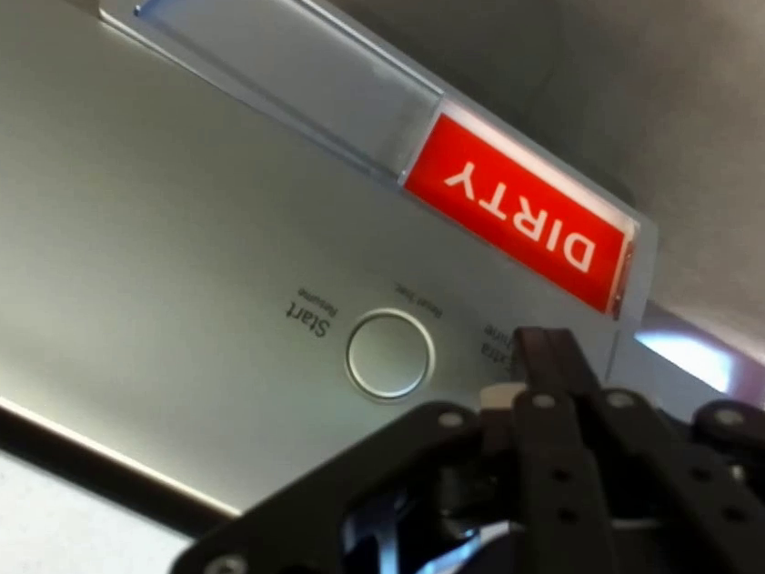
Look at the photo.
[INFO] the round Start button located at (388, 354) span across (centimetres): 2.3
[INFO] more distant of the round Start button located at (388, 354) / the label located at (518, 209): label
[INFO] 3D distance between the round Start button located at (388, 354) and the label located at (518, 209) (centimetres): 7.1
